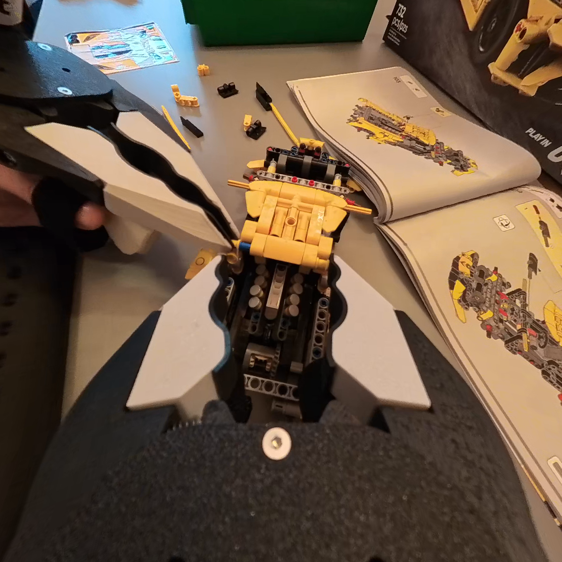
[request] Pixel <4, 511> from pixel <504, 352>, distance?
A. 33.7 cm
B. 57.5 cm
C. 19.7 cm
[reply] A
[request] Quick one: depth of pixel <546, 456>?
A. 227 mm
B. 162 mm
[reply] B
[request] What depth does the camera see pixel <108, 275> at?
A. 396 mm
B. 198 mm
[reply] B
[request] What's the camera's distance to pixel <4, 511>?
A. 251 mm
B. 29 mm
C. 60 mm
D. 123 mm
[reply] D
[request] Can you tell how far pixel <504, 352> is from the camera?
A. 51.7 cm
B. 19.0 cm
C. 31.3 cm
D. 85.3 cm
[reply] B
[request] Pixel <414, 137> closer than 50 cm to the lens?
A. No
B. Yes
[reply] B
